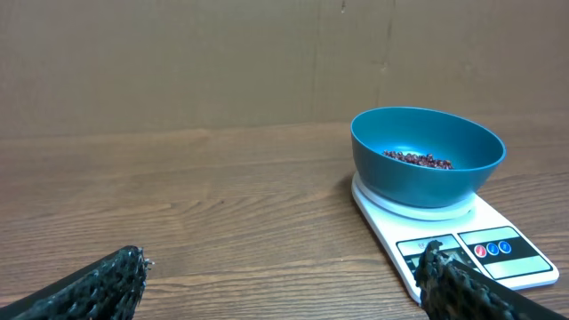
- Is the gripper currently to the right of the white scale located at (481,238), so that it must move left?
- no
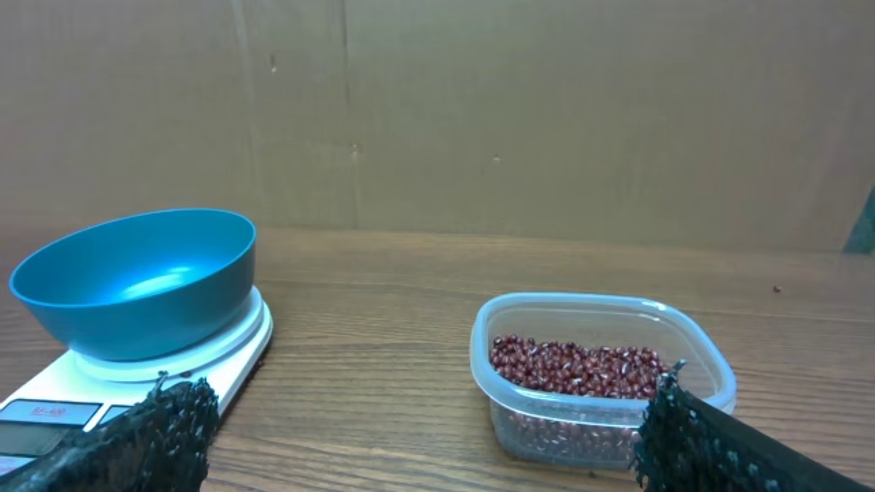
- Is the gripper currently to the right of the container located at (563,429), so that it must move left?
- no
